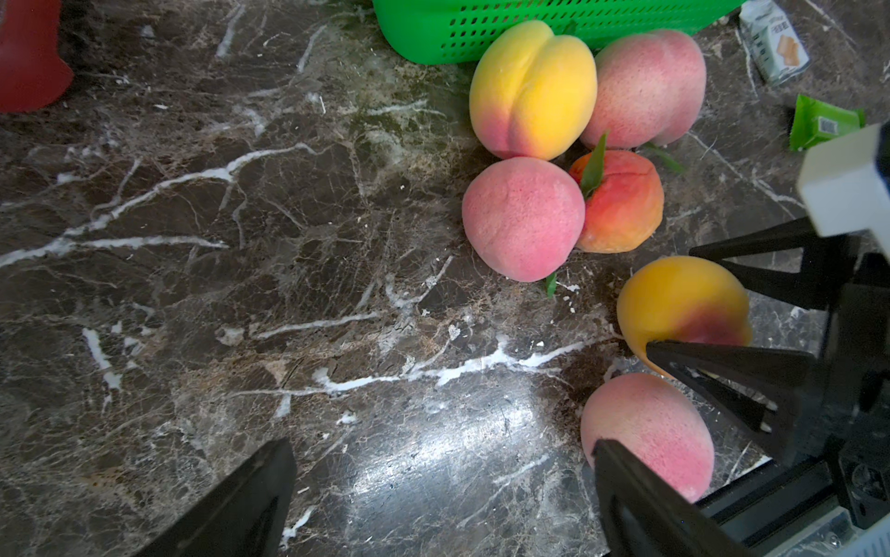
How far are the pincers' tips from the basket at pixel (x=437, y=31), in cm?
22.9 centimetres
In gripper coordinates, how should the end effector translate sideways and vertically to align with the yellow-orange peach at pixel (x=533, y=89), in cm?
5.5 centimetres to the right and 9.7 centimetres up
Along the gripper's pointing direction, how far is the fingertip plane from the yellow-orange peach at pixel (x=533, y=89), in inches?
6.0 inches
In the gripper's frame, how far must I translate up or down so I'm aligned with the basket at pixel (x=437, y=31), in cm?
13.0 centimetres up
